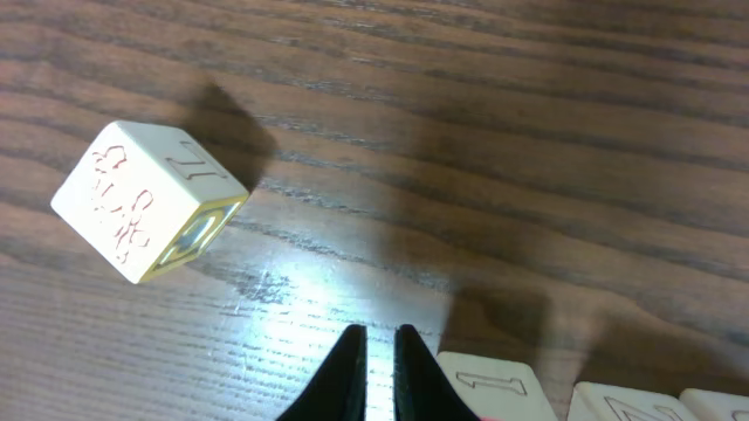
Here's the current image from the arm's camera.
Where do I need to move, side to side and up and down, to be pointing at the block at (149, 198)?
Answer: 5.4 cm to the left / 3.5 cm up.
Check the wrist cam and decide if the hand goes up or down to aim at the plain cube at (716, 401).
Answer: Down.
If the hand keeps moving straight where it points, how far until the fingertips are level with the block at (149, 198)?
Answer: 1.3 cm.
From the wrist camera, does the plain cube at (716, 401) show up left or right of the gripper?
Answer: Right.
